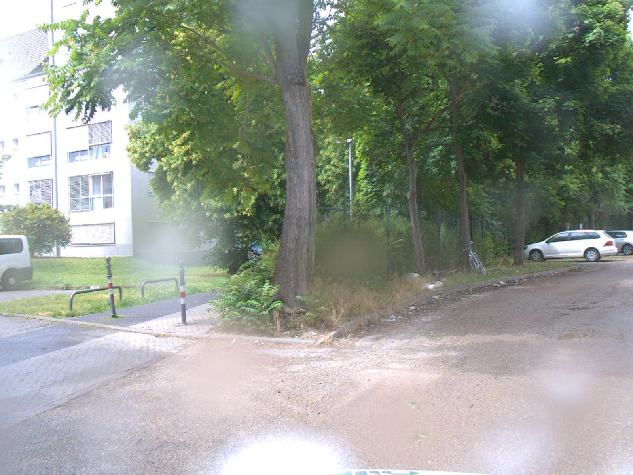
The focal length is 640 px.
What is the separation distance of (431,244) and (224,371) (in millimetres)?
12851

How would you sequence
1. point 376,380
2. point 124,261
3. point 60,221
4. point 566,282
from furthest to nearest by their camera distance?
1. point 60,221
2. point 124,261
3. point 566,282
4. point 376,380

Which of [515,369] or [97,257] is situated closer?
[515,369]

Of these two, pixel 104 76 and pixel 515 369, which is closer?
pixel 515 369

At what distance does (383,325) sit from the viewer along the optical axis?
10286 mm

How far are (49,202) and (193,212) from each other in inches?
956

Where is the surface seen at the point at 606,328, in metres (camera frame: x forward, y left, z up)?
(9.45, -4.35, -1.30)

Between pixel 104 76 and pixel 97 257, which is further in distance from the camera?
pixel 97 257

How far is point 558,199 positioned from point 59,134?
32633mm

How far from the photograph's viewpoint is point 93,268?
32.5 m

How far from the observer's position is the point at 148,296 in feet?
51.3

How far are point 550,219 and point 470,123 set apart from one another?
60.8 ft

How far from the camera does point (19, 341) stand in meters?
9.86

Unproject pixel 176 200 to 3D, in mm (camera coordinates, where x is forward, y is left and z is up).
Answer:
(24349, 5302, 1315)

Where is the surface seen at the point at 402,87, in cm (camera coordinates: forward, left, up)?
(1457, -196, 327)

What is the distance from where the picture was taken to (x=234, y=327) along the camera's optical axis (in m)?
9.65

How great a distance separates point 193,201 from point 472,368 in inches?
745

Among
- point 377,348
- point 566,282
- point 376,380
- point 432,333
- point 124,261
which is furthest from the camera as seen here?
point 124,261

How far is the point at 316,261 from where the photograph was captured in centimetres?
987

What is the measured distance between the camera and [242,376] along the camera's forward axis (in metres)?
7.22

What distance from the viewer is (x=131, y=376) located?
7.31 meters

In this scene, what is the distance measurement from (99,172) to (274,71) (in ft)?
112

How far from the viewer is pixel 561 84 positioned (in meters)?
19.6
